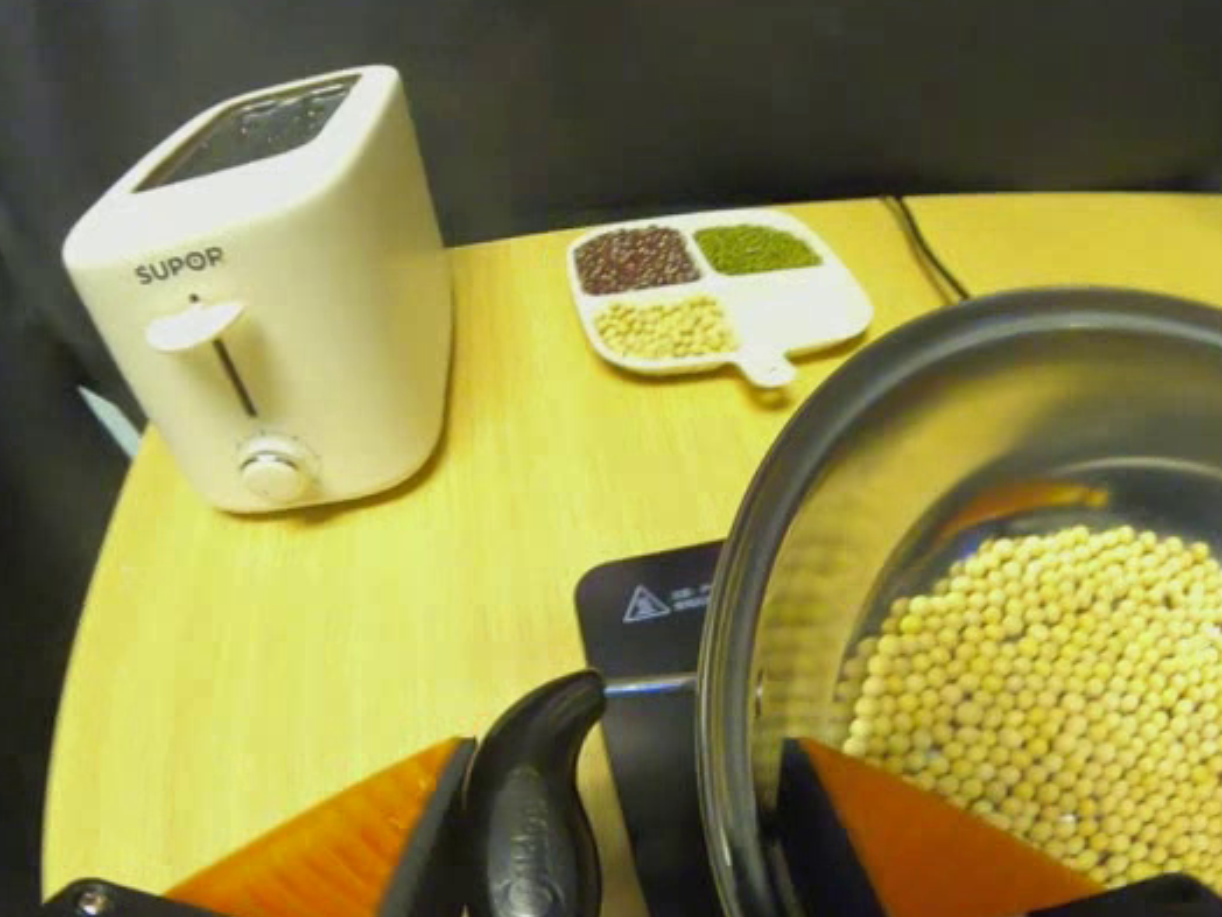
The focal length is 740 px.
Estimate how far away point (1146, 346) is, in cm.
18.0
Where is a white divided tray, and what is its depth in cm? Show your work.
Pixel: (726, 299)
Endpoints: (577, 301), (868, 301)
Apparent size = 868 - 577 = 291 px
Actual size ≈ 15.7 cm
Depth = focal length × actual size / apparent size = 740 × 15.7 / 291 = 39.9 cm
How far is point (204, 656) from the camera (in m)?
0.251
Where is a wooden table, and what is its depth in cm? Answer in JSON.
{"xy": [295, 647], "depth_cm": 25.5}
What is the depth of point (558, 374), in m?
0.364
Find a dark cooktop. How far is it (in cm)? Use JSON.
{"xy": [647, 600], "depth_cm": 21.3}
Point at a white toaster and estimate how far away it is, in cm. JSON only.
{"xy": [276, 299], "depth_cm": 22.3}
